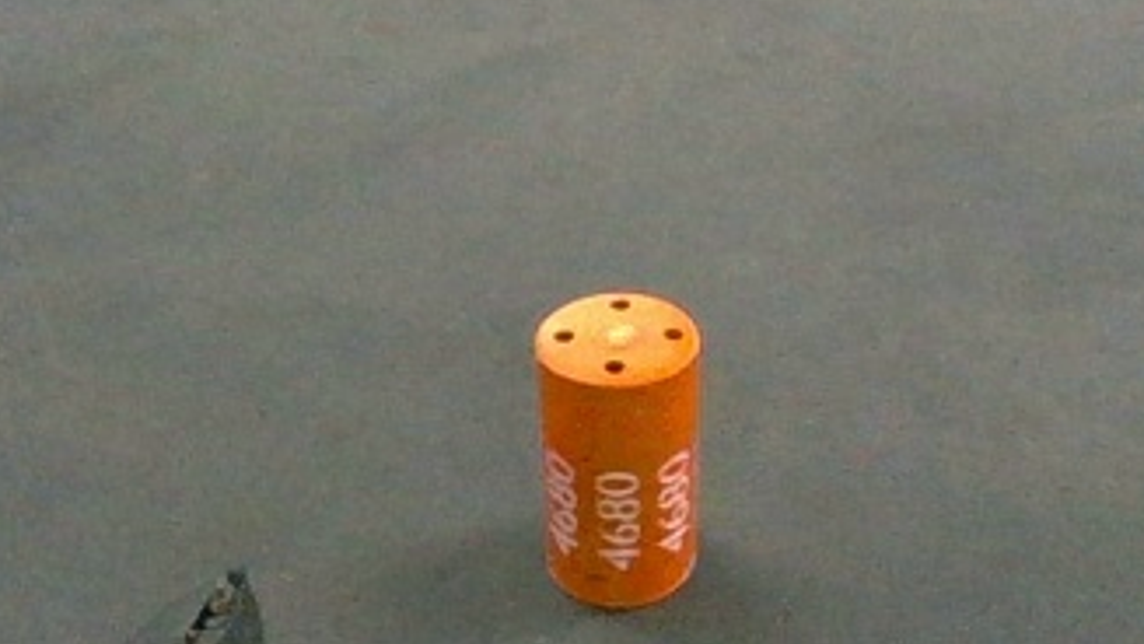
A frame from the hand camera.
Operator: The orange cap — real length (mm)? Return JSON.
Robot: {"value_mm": 92}
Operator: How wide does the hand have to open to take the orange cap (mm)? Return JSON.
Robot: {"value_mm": 43}
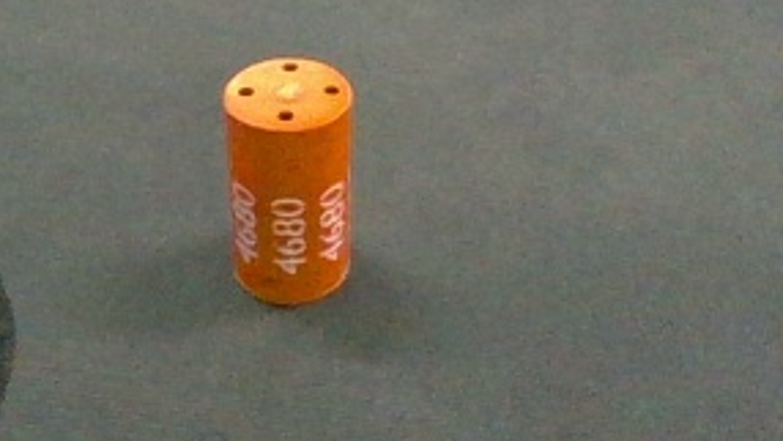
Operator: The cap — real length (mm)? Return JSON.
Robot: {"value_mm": 91}
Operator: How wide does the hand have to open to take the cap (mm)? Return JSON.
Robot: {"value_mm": 43}
